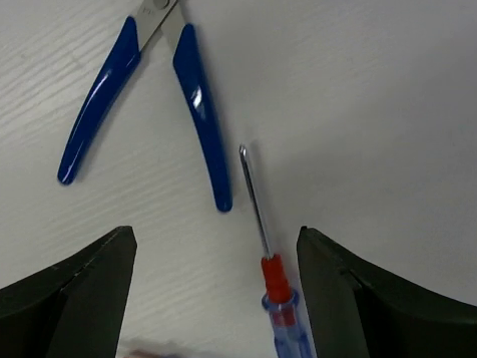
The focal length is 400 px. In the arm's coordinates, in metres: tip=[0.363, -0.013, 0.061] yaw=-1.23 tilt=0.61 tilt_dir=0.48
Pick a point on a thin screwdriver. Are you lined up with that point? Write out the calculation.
Thin screwdriver: at (281, 300)
Going straight down, the gripper lands at: (225, 197)
Gap right in the picture ≈ 0.029 m
Gap up in the picture ≈ -0.054 m
Picture right, in the arm's axes = (cos(yaw), sin(yaw)) = (cos(-1.23), sin(-1.23)) = (0.334, -0.942)
Picture up, in the arm's axes = (-sin(yaw), cos(yaw)) = (0.942, 0.334)
Move = gap right · picture right + gap up · picture up = 0.029 · (0.334, -0.942) + (-0.054) · (0.942, 0.334) = (-0.041, -0.045) m
Target = tip + move = (0.363, -0.013) + (-0.041, -0.045) = (0.322, -0.058) m
Distance to move = √((-0.041)² + (-0.045)²) = 0.061 m
Lined up (within 0.02 m)? 0.061 ≥ 0.02, so no
